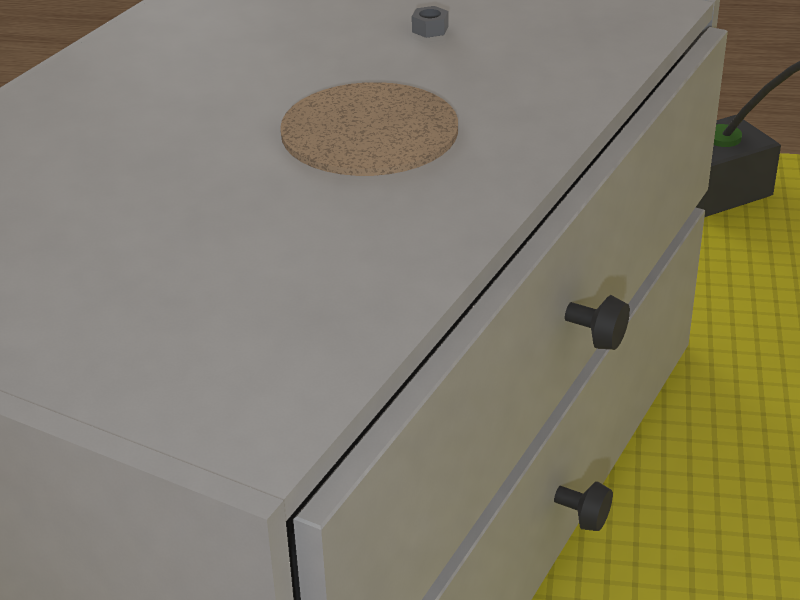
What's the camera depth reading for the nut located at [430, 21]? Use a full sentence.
Along the camera's viewing axis, the nut located at [430, 21] is 80 cm out.
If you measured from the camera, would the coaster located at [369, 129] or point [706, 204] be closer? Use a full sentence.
The nearer to the camera, of the coaster located at [369, 129] and point [706, 204], is the coaster located at [369, 129].
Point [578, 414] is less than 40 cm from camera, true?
no
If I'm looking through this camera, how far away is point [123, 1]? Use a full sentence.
Point [123, 1] is at a depth of 315 cm.
